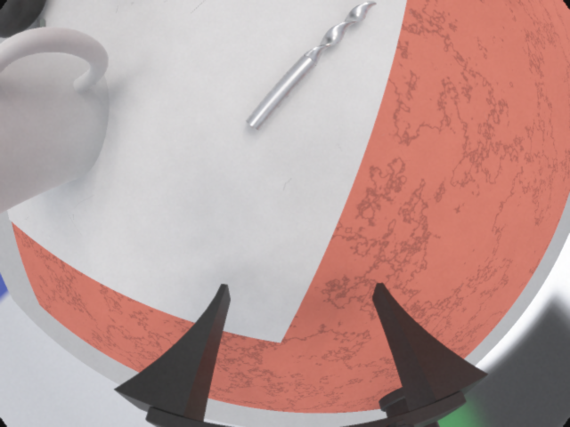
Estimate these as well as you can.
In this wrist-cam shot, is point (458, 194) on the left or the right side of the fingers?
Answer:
right
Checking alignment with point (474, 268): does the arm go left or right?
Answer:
right
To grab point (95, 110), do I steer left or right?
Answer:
left
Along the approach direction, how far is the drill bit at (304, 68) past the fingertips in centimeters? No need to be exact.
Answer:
2 cm
